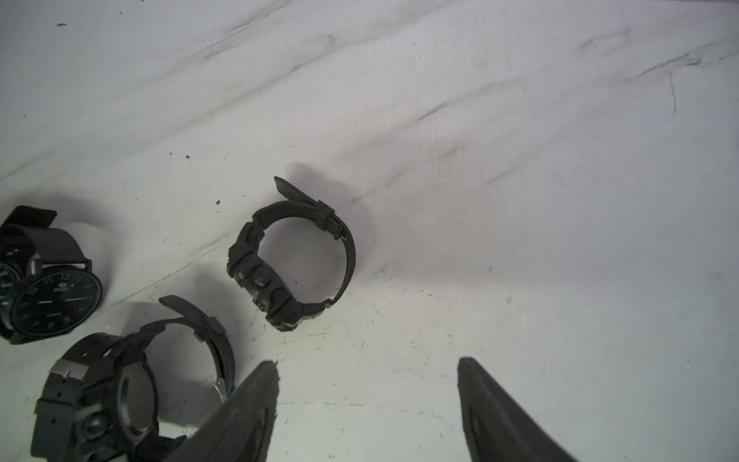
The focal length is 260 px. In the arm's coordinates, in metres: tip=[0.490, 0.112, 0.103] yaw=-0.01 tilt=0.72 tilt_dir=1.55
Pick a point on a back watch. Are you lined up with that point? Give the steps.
Back watch: at (67, 286)
Spot straight below the gripper: (364, 339)
Offset right in the picture ≈ -0.184 m
Offset up in the picture ≈ 0.029 m
Picture right, in the arm's axes = (cos(yaw), sin(yaw)) = (cos(-0.01), sin(-0.01)) = (1.000, -0.010)
Picture up, in the arm's axes = (-sin(yaw), cos(yaw)) = (0.010, 1.000)
Move = offset right * picture right + offset up * picture up = -0.184 * (1.000, -0.010) + 0.029 * (0.010, 1.000) = (-0.184, 0.031) m
New position = tip + move = (0.490, 0.112) + (-0.184, 0.031) = (0.306, 0.143) m
Distance to move = sqrt((-0.184)^2 + 0.031^2) = 0.187 m
Lined up (within 0.02 m)? 0.187 >= 0.02, so no
